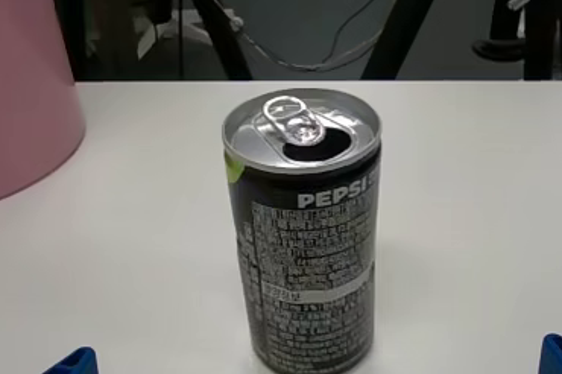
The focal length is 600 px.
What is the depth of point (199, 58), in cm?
246.5
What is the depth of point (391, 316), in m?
0.262
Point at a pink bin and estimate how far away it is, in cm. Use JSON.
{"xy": [0, 5], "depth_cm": 29.8}
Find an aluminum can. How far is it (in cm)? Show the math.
Pixel: (304, 254)
Opposite edges: (236, 235), (375, 235)
Apparent size = 375 - 236 = 139 px
Real size: about 4.9 cm
Depth = focal length * real size / apparent size = 600 * 4.9 / 139 = 21.2 cm
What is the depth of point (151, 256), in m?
0.298
